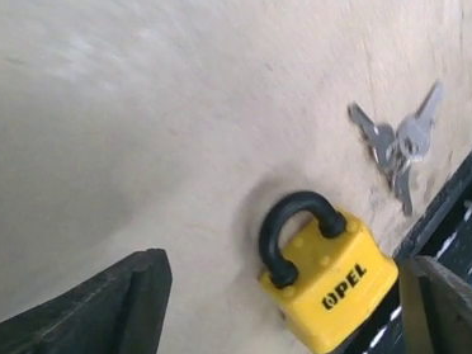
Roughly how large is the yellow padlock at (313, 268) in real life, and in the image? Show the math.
Real span ~ 4.4 cm
Endpoints: (278, 304), (361, 221)
Span in pixels = sqrt((361 - 278)**2 + (304 - 221)**2) = 117 px
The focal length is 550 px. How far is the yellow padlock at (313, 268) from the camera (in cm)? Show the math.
Distance = focal length * real span / span in pixels = 550 * 4.4 / 117 = 20.7 cm
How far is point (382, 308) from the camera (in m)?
0.291
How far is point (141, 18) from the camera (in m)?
0.146
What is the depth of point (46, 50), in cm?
13.1
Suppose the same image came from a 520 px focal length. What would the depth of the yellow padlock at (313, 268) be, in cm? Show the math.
Distance = focal length * real span / span in pixels = 520 * 4.4 / 117 = 19.6 cm
